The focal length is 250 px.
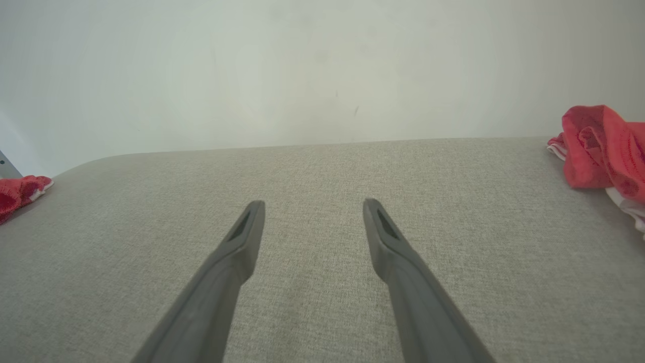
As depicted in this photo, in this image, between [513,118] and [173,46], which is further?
[173,46]

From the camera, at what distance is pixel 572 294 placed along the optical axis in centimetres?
12.1

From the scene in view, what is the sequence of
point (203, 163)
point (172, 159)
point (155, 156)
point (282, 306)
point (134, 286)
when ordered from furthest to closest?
point (155, 156)
point (172, 159)
point (203, 163)
point (134, 286)
point (282, 306)

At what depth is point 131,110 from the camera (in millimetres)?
596

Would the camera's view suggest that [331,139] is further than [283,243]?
Yes

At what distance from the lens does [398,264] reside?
0.08m

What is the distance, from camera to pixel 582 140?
198mm

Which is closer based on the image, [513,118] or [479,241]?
[479,241]

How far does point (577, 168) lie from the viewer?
18.6cm

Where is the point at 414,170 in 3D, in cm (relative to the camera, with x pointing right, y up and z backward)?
(8.9, 3.0, -24.2)

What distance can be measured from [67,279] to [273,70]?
43.1cm

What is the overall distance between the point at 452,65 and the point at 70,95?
0.92 meters

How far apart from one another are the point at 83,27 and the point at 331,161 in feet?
2.22

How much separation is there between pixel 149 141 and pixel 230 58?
1.131ft

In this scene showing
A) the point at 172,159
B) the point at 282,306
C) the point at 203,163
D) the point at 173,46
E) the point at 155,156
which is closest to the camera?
the point at 282,306

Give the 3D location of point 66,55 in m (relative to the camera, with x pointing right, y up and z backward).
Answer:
(-0.629, 0.351, -0.556)

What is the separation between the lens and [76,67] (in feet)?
1.86

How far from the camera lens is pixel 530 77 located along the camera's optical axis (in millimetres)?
375

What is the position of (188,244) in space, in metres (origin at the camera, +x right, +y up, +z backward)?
(-0.109, -0.036, -0.195)

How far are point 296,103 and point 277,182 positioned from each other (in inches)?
11.46

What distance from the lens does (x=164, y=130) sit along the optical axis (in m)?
0.60

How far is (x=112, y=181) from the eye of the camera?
334 mm

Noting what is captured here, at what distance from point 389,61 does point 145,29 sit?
491 millimetres
